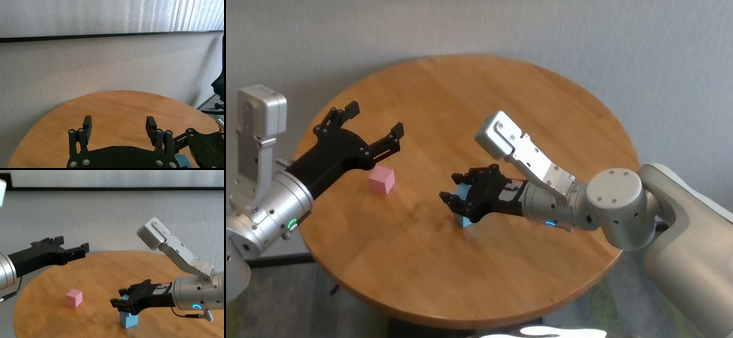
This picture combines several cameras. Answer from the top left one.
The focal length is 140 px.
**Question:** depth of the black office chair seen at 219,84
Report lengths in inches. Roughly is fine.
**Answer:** Roughly 60 inches.

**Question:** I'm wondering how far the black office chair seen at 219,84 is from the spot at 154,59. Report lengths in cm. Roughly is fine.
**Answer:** About 118 centimetres, straight-line.

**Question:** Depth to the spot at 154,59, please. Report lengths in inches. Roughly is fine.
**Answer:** Looks like 33 inches.

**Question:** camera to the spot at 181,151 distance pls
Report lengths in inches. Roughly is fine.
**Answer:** Roughly 13 inches.

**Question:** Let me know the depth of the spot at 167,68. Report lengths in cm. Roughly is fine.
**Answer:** Depth: 97 centimetres.

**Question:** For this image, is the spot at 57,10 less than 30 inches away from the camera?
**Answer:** yes

